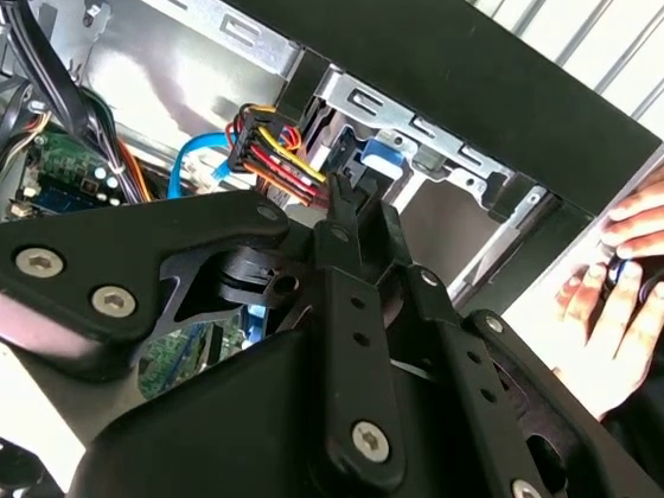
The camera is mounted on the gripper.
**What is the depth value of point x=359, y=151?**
0.186 meters.

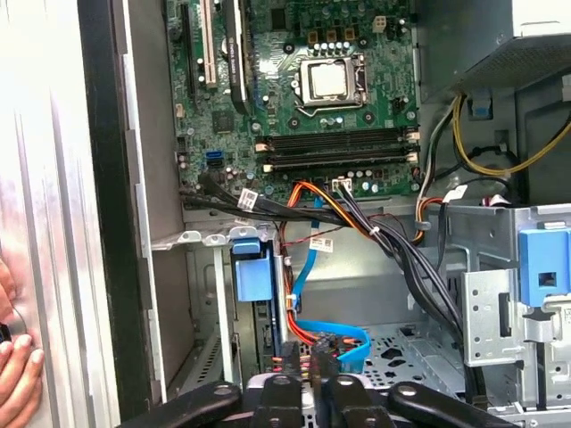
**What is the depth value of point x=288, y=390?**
0.105 meters.

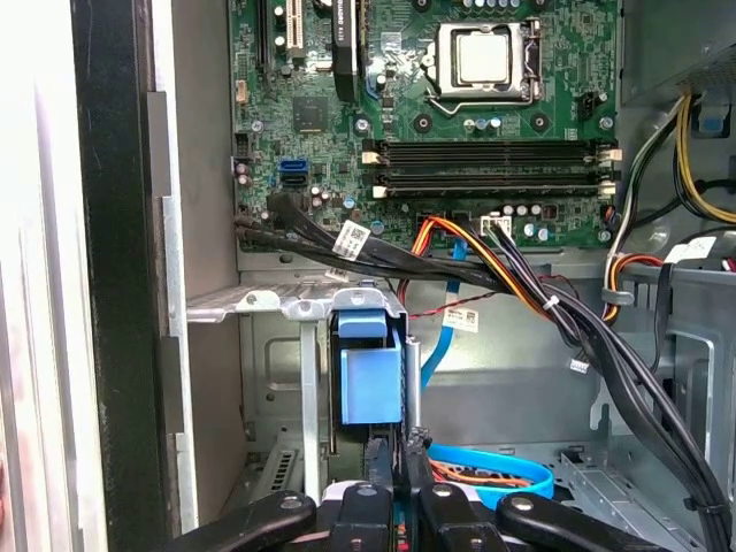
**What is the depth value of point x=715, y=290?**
0.213 meters.

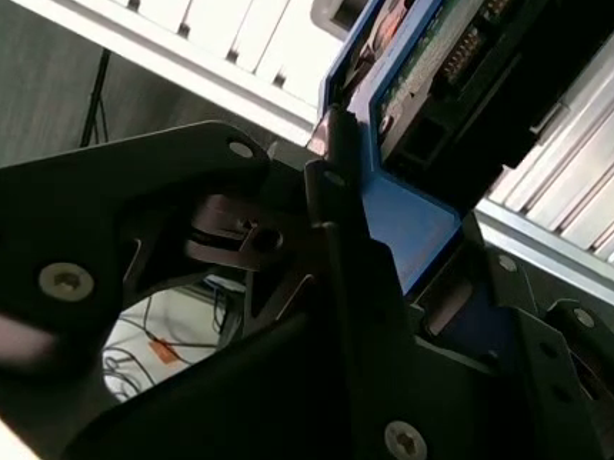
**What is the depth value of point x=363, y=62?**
0.207 meters.

